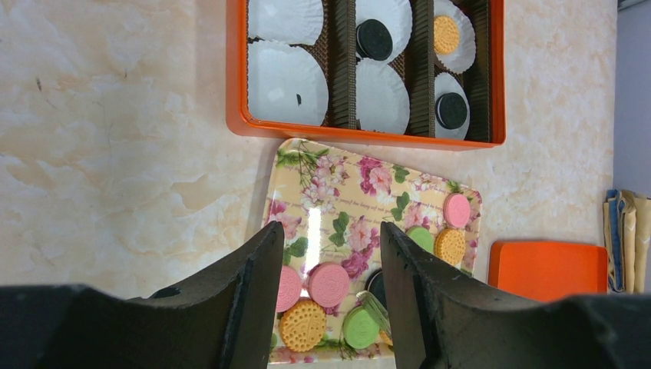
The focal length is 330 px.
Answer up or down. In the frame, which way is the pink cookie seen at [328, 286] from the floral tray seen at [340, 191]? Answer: down
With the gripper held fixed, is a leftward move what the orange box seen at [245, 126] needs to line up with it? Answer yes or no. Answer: No
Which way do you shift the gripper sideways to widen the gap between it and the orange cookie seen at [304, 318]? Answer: right
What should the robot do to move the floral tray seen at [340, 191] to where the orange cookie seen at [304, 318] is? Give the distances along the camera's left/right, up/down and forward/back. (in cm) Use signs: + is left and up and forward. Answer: (+3.6, -12.3, -3.2)
